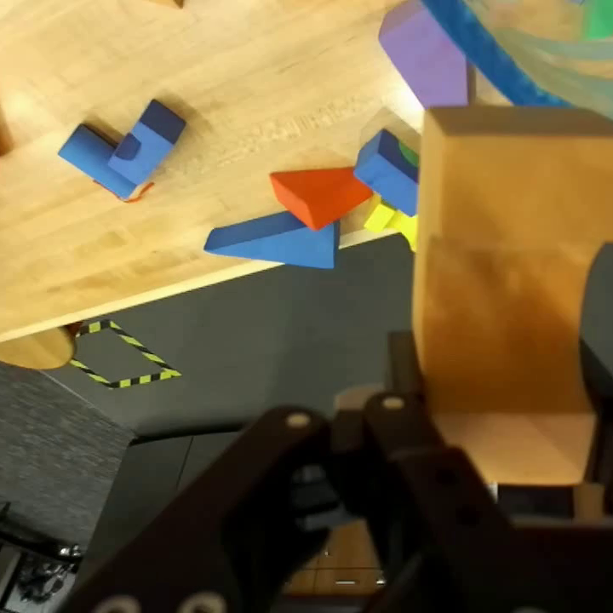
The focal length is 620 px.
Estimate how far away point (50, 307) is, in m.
0.88
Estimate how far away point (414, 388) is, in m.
0.13
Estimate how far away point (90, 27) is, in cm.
54.0
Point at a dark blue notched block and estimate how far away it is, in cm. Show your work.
Pixel: (145, 147)
Opposite edges: (123, 175), (171, 111)
Span in pixels = sqrt((171 - 123)^2 + (175 - 111)^2) = 80 px
True span: about 7.9 cm
Depth = focal length * true span / span in pixels = 620 * 7.9 / 80 = 61.2 cm
